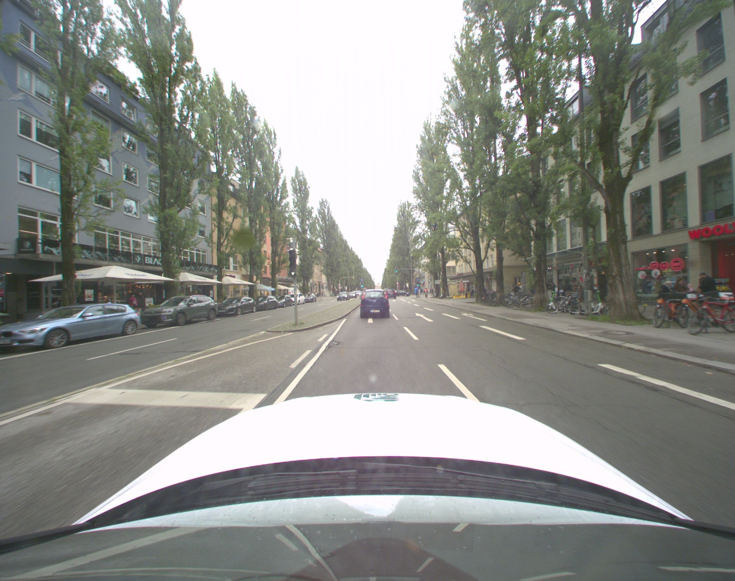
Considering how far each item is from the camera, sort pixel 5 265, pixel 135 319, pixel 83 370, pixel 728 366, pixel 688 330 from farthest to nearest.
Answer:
pixel 5 265 → pixel 135 319 → pixel 688 330 → pixel 83 370 → pixel 728 366

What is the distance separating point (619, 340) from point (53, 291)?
103 ft

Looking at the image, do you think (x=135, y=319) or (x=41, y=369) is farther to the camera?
(x=135, y=319)

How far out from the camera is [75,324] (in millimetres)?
9746

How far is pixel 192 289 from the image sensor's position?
32.6 m

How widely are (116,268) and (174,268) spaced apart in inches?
151

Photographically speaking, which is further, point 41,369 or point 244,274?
point 244,274

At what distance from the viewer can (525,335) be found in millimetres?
8987

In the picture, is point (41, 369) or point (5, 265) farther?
point (5, 265)

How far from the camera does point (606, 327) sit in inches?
385

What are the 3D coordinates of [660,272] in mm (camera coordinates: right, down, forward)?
(17133, -956, 16384)

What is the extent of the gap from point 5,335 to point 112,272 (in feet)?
32.2

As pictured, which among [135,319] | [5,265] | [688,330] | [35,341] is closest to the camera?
[688,330]

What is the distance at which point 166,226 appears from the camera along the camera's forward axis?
21.4m

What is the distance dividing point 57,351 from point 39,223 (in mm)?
20026

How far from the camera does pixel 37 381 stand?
5.40 metres

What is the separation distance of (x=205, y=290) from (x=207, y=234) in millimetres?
7136

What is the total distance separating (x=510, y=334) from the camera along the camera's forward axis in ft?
30.4

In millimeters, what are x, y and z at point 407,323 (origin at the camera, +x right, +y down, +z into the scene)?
(1642, 1584, 12801)

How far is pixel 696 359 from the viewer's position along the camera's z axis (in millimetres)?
5688

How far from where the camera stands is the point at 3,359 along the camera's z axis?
7782 millimetres

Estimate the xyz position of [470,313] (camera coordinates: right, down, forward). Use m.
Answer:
(6.16, 1.53, 17.34)

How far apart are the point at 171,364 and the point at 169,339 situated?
5.60 m
